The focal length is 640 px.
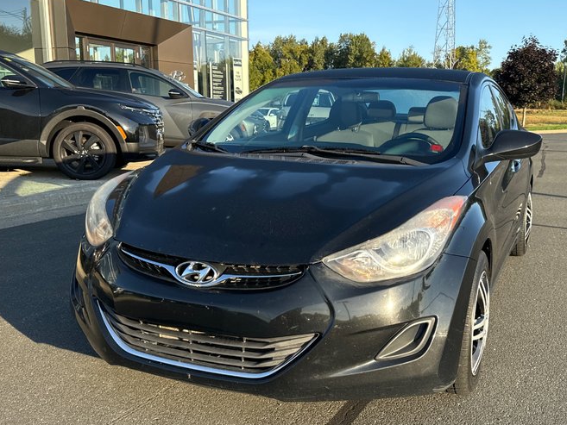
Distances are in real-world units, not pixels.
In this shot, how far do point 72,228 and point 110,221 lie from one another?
3.80 metres

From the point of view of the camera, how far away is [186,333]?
8.36ft

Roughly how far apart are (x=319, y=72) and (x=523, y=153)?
1.62 meters

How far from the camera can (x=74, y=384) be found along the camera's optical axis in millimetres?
3078

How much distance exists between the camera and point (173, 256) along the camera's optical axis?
8.48 feet

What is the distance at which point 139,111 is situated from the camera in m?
9.21

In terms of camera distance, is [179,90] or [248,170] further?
[179,90]

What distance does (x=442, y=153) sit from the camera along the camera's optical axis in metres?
3.33

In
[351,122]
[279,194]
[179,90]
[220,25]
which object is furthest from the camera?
[220,25]

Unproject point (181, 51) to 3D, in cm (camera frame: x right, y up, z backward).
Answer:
(-365, 580, -2344)

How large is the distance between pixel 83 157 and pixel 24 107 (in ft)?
3.20

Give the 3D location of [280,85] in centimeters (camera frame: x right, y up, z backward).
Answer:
(-2, 87, -441)

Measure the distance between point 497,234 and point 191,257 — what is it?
5.98 ft

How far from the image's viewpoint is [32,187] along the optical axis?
8205 millimetres

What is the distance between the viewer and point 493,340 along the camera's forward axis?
3.65 meters

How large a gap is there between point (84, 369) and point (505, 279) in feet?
10.4

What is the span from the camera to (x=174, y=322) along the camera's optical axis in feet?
8.30

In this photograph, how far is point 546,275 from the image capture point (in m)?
5.02

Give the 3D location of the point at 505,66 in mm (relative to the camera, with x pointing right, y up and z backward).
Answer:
(13319, 8740, -38151)

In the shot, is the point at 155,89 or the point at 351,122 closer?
the point at 351,122

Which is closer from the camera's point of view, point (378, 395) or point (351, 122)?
point (378, 395)

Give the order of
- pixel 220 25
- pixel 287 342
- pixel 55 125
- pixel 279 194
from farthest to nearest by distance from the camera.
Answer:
pixel 220 25
pixel 55 125
pixel 279 194
pixel 287 342

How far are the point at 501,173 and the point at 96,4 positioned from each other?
17660 mm
